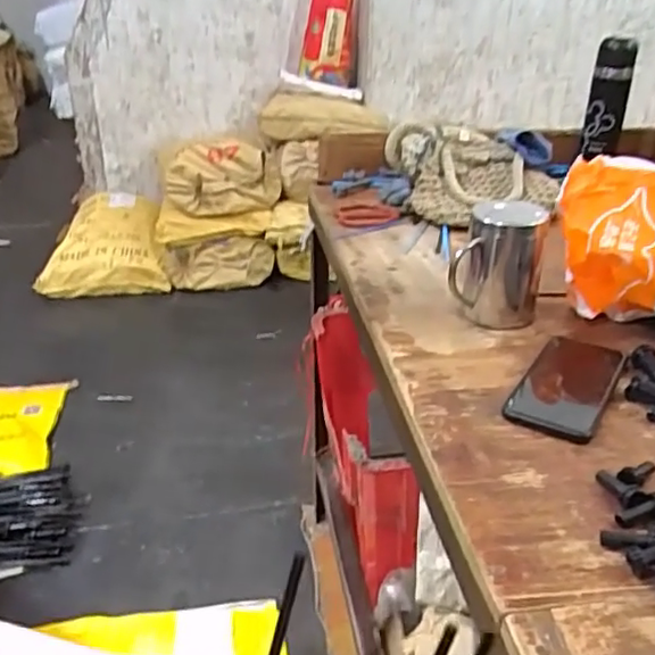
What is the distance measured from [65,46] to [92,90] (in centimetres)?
25.1

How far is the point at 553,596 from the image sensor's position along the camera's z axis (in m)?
0.422

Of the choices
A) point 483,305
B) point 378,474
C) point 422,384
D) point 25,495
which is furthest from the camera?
point 25,495

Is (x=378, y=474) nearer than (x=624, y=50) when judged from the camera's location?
Yes

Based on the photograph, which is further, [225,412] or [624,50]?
[225,412]

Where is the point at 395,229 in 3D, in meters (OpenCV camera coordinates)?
(0.096, -0.140, 0.974)

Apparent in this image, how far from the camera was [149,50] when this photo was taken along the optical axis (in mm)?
2532

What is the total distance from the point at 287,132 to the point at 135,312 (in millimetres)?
802

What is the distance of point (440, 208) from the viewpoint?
0.975 m

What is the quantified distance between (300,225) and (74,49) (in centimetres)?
108.9

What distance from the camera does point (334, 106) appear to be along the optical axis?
232.7cm

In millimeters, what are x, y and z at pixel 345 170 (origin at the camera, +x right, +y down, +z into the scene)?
(29, -263, 1141)

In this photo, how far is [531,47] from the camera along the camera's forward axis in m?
2.600

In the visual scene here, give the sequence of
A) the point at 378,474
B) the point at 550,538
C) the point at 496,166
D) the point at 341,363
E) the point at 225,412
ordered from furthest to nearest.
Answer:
the point at 225,412, the point at 341,363, the point at 496,166, the point at 378,474, the point at 550,538

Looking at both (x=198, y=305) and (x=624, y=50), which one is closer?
(x=624, y=50)

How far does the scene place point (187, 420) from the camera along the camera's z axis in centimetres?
187.5

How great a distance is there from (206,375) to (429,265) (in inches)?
49.41

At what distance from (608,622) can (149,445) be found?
58.31 inches

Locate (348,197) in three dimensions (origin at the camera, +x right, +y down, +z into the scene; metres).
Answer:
(0.034, -0.209, 1.100)

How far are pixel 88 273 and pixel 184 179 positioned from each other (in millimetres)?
464

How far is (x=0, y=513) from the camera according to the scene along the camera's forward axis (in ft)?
4.564

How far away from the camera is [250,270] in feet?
7.713

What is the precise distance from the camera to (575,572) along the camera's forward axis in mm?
438
